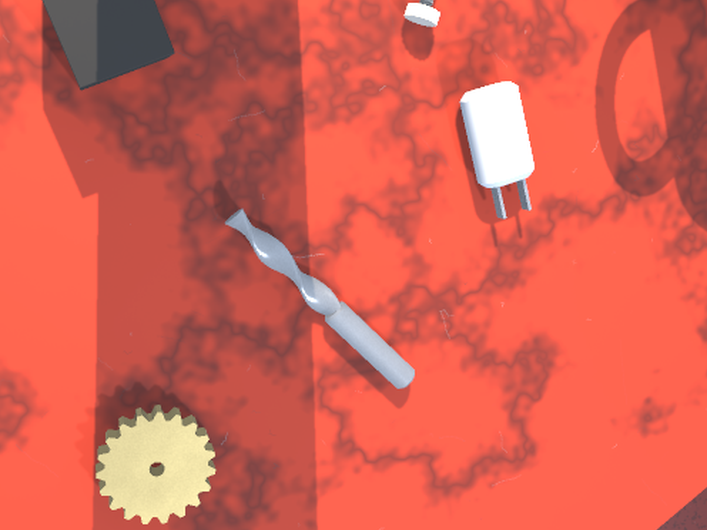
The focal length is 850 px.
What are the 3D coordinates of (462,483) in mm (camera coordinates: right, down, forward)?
(53, 107, 416)

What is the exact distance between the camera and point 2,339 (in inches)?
13.37

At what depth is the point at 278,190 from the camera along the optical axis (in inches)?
14.30

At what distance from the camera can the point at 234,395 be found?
0.374 m

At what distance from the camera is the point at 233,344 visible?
36.9cm

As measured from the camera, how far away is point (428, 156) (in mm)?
381

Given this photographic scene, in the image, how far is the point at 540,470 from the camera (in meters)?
0.428

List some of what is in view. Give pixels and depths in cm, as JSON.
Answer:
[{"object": "cube", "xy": [106, 20], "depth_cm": 29.6}, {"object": "charger", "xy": [498, 140], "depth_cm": 37.0}, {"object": "gear", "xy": [147, 448], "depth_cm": 35.6}]

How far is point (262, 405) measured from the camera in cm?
37.8

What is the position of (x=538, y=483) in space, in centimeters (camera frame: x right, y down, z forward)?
(9.2, 11.0, 42.9)

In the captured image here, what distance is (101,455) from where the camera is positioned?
35.0 cm
